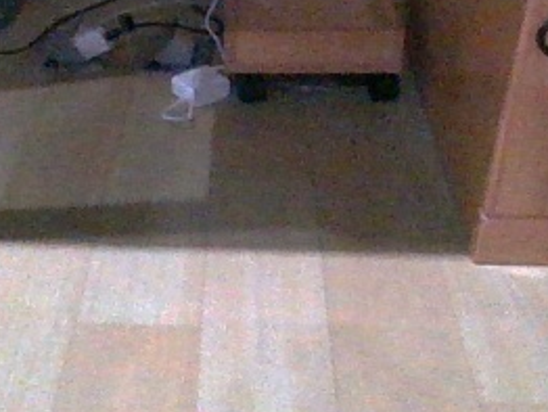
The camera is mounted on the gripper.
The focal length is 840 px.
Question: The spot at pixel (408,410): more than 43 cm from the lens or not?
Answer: yep

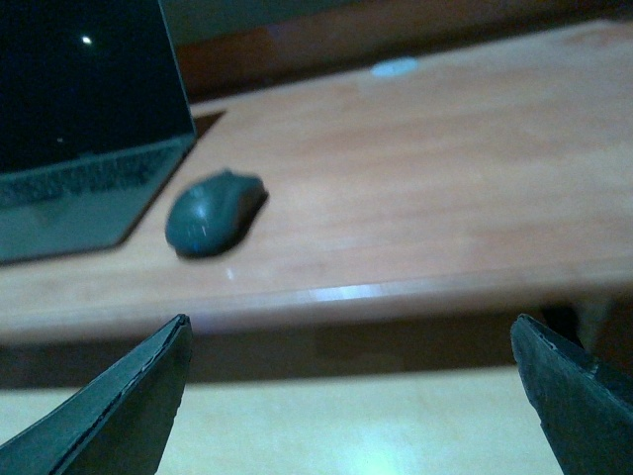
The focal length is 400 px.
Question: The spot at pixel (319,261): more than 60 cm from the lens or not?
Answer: nope

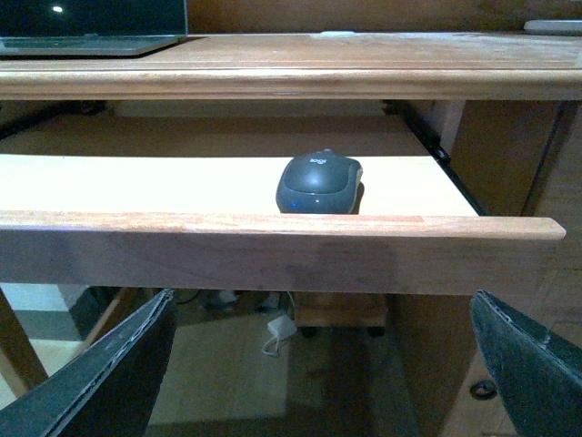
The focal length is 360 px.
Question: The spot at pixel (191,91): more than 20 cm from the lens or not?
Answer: yep

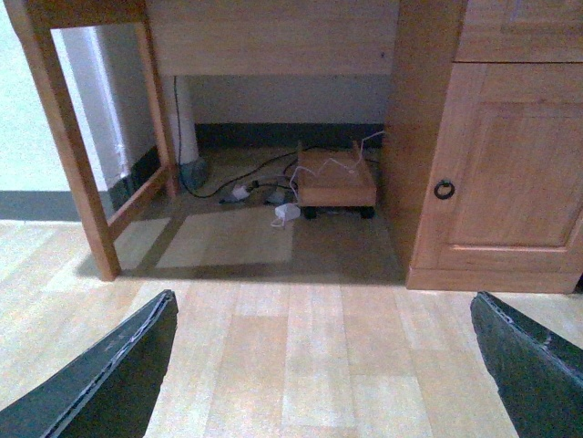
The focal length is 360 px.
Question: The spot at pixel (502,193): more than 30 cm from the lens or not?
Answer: yep

